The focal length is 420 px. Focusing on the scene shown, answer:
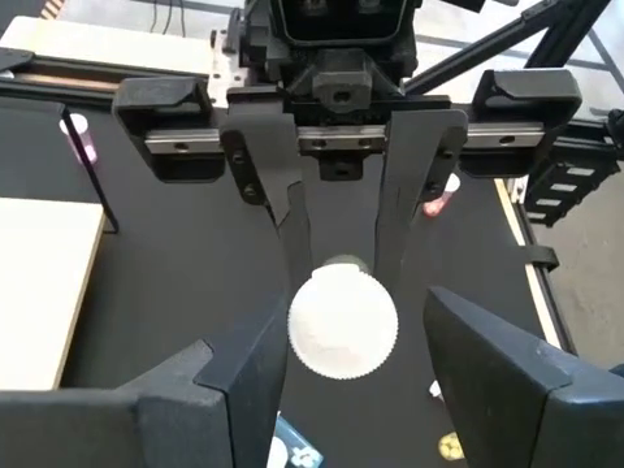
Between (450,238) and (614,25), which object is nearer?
(450,238)

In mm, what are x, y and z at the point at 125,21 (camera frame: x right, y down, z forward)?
(-903, -1029, 2052)

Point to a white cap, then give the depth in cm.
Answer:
(343, 323), 9.6 cm

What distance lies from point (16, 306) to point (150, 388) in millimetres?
398

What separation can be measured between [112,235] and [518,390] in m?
0.486

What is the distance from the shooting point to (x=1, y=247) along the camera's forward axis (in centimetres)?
40.1

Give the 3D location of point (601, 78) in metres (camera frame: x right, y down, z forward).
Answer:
(1.749, -0.939, 2.493)

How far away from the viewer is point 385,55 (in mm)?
170

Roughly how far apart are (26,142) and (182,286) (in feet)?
0.920

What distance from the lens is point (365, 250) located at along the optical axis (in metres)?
0.518

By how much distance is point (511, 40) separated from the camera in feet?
1.711

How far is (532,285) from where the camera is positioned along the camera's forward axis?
52.6 cm

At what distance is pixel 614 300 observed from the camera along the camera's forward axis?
154.6 cm

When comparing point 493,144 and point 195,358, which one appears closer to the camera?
point 195,358

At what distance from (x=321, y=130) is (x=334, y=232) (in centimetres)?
34.5

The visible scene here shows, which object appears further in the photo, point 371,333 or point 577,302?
point 577,302

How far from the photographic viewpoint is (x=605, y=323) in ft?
4.871

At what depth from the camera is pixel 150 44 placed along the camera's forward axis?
0.665 metres
